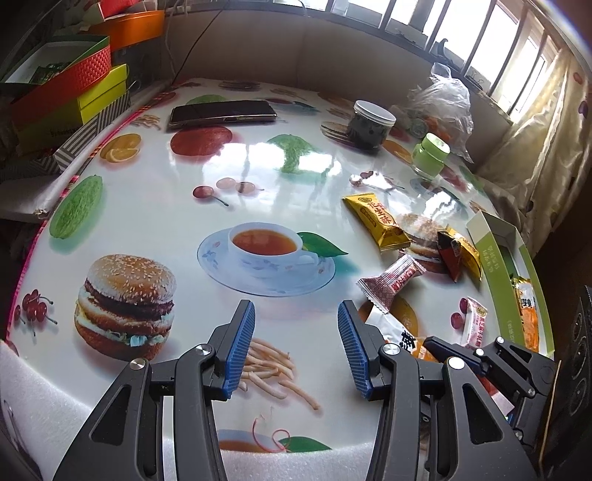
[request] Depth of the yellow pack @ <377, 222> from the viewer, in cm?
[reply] 20.3 centimetres
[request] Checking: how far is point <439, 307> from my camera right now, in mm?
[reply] 185 millimetres
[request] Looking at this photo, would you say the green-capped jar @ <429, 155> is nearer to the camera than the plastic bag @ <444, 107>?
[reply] Yes
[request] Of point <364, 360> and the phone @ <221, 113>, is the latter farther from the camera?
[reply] Yes
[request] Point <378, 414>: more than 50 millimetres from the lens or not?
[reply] Yes
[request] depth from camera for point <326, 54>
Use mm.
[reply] 393 millimetres
